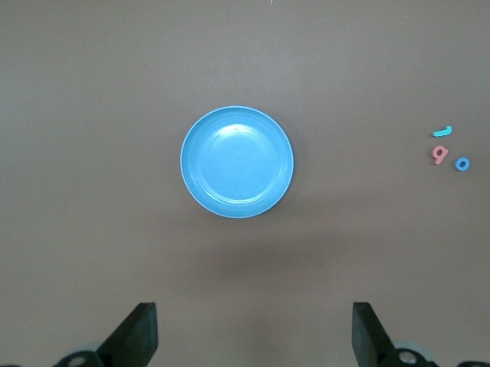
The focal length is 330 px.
- lens-to-empty blue plate at pixel 236,161 distance: 59.5 cm
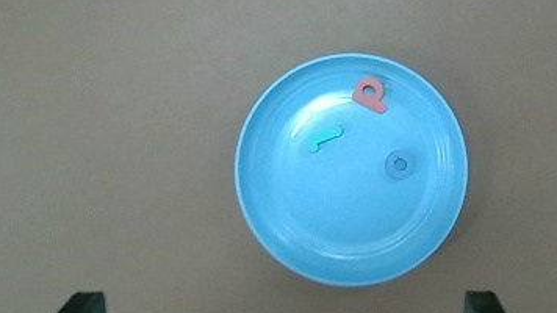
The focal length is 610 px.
- lens-to-blue plate at pixel 329,221 distance: 52.5 cm
